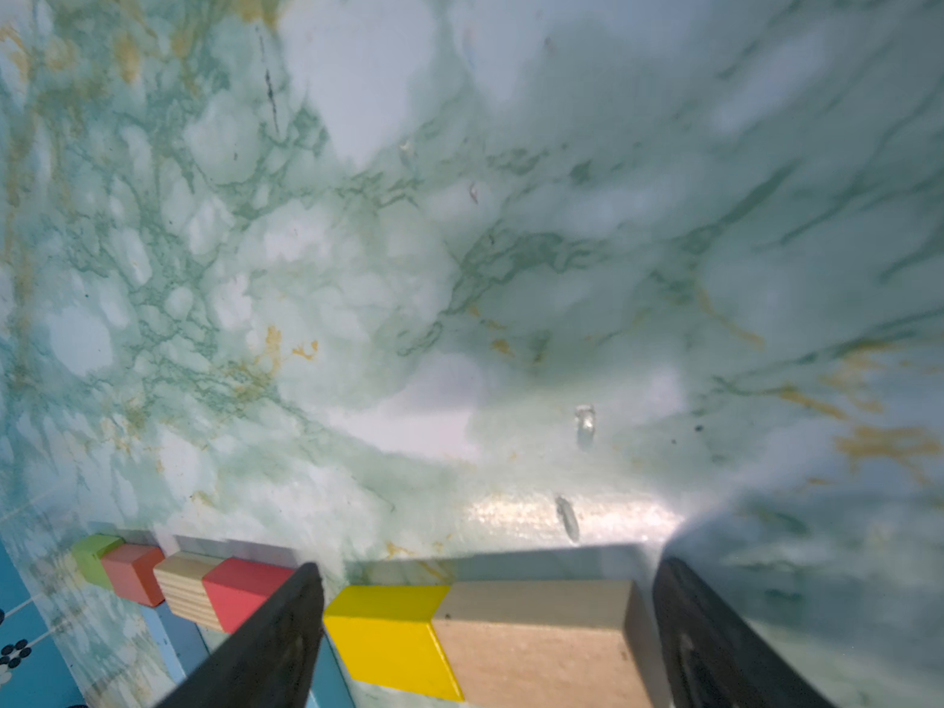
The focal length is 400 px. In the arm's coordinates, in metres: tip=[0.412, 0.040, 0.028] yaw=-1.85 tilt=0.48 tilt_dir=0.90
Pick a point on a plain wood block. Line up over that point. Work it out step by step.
Plain wood block: pixel (542, 651)
Where the gripper would land: (515, 528)
Gap right in the image: about 0.012 m
Gap up in the image: about -0.021 m
Image right, in the arm's axes = (cos(yaw), sin(yaw)) = (cos(-1.85), sin(-1.85)) = (-0.276, -0.961)
Image up, in the arm's axes = (-sin(yaw), cos(yaw)) = (0.961, -0.276)
Move = gap right * image right + gap up * image up = 0.012 * (-0.276, -0.961) + (-0.021) * (0.961, -0.276) = (-0.023, -0.006) m
Goal = tip + move = (0.412, 0.040) + (-0.023, -0.006) = (0.389, 0.034) m
Distance to move = sqrt((-0.023)^2 + (-0.006)^2) = 0.024 m
Lined up already (within 0.02 m)? 0.024 >= 0.02, so no
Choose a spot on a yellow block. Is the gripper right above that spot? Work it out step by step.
Yellow block: pixel (386, 641)
Where the gripper would land: (515, 528)
Gap right in the image: about -0.040 m
Gap up in the image: about -0.046 m
Image right, in the arm's axes = (cos(yaw), sin(yaw)) = (cos(-1.85), sin(-1.85)) = (-0.276, -0.961)
Image up, in the arm's axes = (-sin(yaw), cos(yaw)) = (0.961, -0.276)
Move = gap right * image right + gap up * image up = -0.040 * (-0.276, -0.961) + (-0.046) * (0.961, -0.276) = (-0.033, 0.051) m
Goal = tip + move = (0.412, 0.040) + (-0.033, 0.051) = (0.379, 0.091) m
Distance to move = sqrt((-0.033)^2 + 0.051^2) = 0.061 m
Lined up (within 0.02 m)? 0.061 >= 0.02, so no
